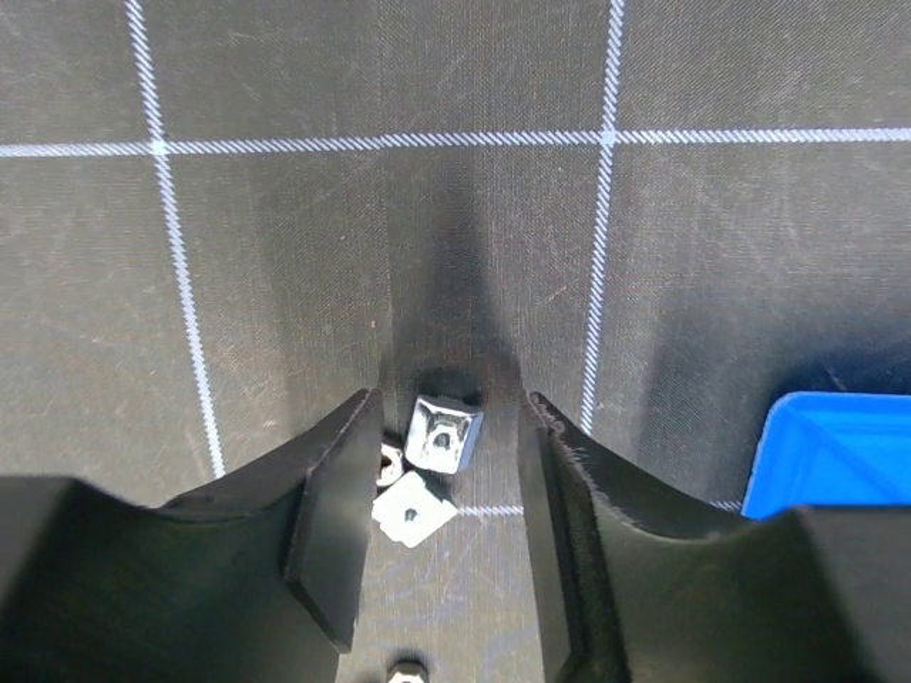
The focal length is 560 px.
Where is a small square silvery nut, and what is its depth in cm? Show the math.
Position in the image: (444, 430)
Edge pixels: (434, 470), (451, 399)
Size in the image = sqrt((451 - 434)**2 + (470 - 399)**2) = 73 px
Actual size ~ 2.1 cm
Distance from the camera = focal length * actual size / size in the image = 560 * 2.1 / 73 = 16.1 cm
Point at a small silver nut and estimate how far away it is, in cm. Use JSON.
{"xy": [393, 458], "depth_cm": 16.0}
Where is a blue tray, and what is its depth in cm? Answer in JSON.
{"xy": [833, 448], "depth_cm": 13.5}
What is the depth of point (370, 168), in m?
0.136
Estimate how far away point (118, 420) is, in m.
0.158
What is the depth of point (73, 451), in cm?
16.1
